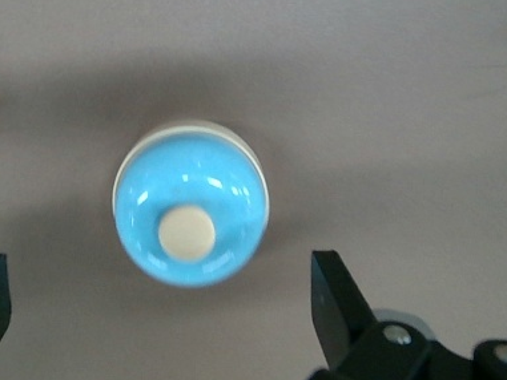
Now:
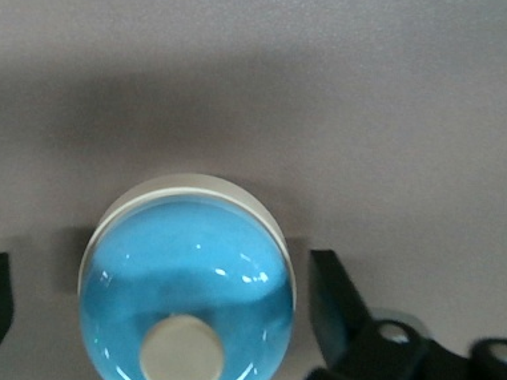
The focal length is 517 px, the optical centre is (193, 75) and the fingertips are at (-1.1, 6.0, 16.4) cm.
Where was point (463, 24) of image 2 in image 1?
[390, 10]
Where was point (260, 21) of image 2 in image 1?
[243, 9]
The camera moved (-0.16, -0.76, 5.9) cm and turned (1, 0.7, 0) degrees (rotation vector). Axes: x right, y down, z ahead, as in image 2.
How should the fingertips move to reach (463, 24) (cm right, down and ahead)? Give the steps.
In image 1: (390, 10)
Lens distortion: small
With the camera's turn undone = (390, 10) rotated by (-1, -0.7, 0) degrees = (382, 19)
Disparity in x = 382 - 463 = -81 px
Pixels from centre = 382 - 193 = 189 px
Depth = (focal length * move right - pixels from centre * move ahead) / disparity = (517 * (-0.16) - 189 * 5.9) / (-81) = (-82.72 - 1115.1) / (-81) = -1197.82 / (-81) = 14.8 cm
Right of the camera = (x - centre x) * depth / focal length = (463 - 193) * 14.8 / 517 = 7.7 cm
Down from the camera = (y - centre y) * depth / focal length = (24 - 75) * 14.8 / 517 = -1.5 cm
From the fingertips = (right, down, depth) - fingertips = (7.7, -1.5, 14.8) - (-1.1, 6.0, 16.4) = (8.8, -7.5, -1.6) cm
Between the fingers? no
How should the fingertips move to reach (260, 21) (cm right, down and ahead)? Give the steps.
In image 1: (243, 9)
Lens distortion: small
With the camera's turn undone = (243, 9) rotated by (-1, -0.7, 0) degrees = (237, 18)
Disparity in x = 237 - 260 = -23 px
Pixels from centre = 237 - 193 = 44 px
Depth = (focal length * move right - pixels from centre * move ahead) / disparity = (517 * (-0.16) - 44 * 5.9) / (-23) = (-82.72 - 259.6) / (-23) = -342.32 / (-23) = 14.9 cm
Right of the camera = (x - centre x) * depth / focal length = (260 - 193) * 14.9 / 517 = 1.9 cm
Down from the camera = (y - centre y) * depth / focal length = (21 - 75) * 14.9 / 517 = -1.6 cm
From the fingertips = (right, down, depth) - fingertips = (1.9, -1.6, 14.9) - (-1.1, 6.0, 16.4) = (3.0, -7.6, -1.5) cm
Between the fingers? no
